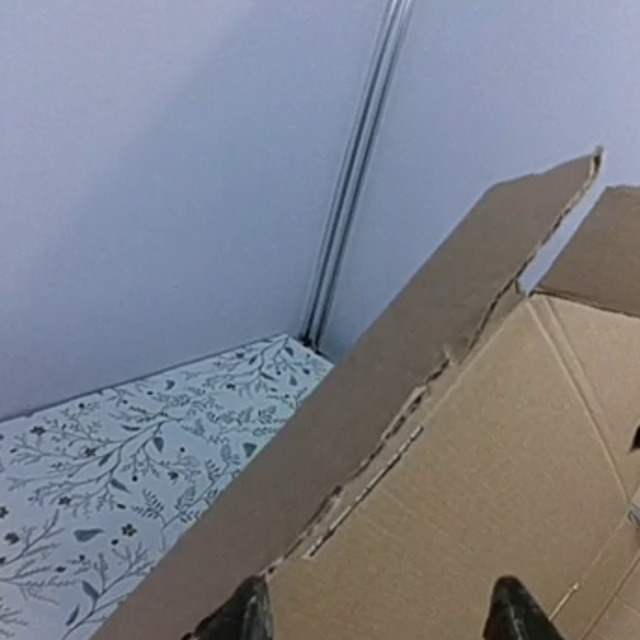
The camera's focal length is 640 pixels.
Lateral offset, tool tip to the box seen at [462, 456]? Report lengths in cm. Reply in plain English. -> It's 3.0 cm right.
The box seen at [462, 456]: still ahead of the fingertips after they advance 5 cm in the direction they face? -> Yep.
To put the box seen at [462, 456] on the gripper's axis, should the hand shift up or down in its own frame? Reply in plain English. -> It's down in the gripper's frame.
